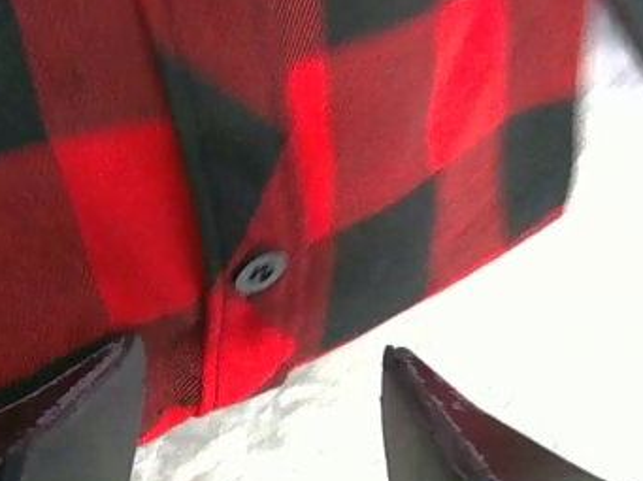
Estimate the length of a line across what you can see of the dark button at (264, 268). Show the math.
Physical size ≈ 1.4 cm
Edges: (241, 291), (280, 253)
Apparent size = √((280 - 241)² + (291 - 253)²) = 54 px
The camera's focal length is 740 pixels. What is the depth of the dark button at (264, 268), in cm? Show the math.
Depth = focal length · physical size / apparent size = 740 · 1.4 / 54 = 19.2 cm
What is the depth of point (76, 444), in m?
0.105
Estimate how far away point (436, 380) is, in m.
0.122
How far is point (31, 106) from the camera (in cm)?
13.9
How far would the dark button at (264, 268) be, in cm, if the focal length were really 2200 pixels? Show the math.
Depth = focal length · physical size / apparent size = 2200 · 1.4 / 54 = 57.0 cm
